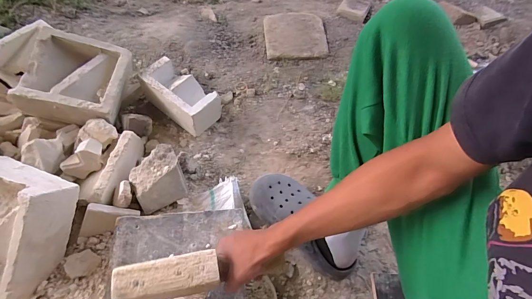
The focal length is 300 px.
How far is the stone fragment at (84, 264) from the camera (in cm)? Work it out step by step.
Edge pixels: (64, 270), (101, 257)
Actual size ≈ 7.6 cm
Apparent size = √((101 − 64)² + (270 − 257)²) = 39 px
Distance = focal length × actual size ÷ apparent size = 300 × 7.6 ÷ 39 = 58.5 cm
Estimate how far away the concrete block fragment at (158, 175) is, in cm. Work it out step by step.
Edge pixels: (154, 147), (178, 201)
Actual size ≈ 13.1 cm
Apparent size = √((178 − 154)² + (201 − 147)²) = 59 px
Distance = focal length × actual size ÷ apparent size = 300 × 13.1 ÷ 59 = 66.6 cm
